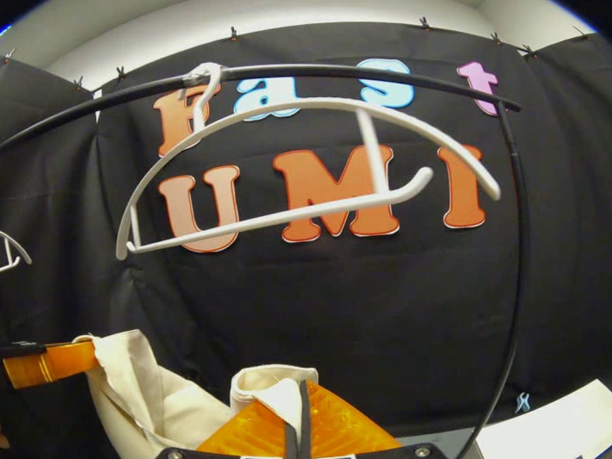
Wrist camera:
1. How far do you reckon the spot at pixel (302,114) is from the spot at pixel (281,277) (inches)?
25.3
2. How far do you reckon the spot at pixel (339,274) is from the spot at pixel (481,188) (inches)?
25.1
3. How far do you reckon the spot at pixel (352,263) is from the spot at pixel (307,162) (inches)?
16.0
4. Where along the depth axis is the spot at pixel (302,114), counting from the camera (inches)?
34.9
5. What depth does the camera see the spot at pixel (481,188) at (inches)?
33.5
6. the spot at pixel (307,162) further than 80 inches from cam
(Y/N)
N
